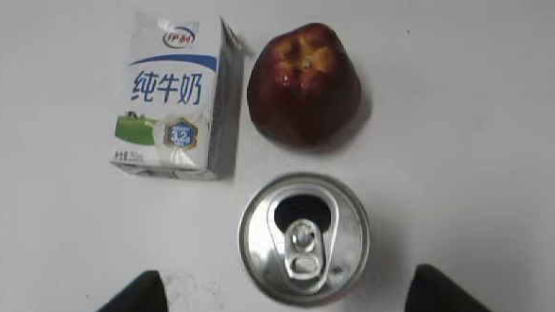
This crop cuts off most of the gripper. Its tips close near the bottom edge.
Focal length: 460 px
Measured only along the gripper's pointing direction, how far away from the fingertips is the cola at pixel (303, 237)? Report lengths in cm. 5.8
